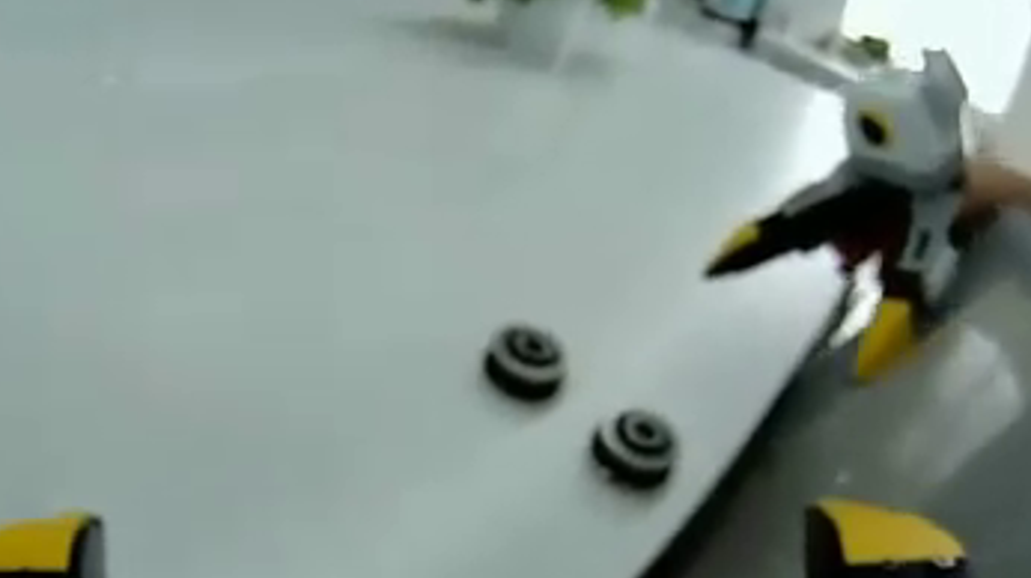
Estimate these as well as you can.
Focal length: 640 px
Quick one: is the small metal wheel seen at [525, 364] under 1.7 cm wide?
no
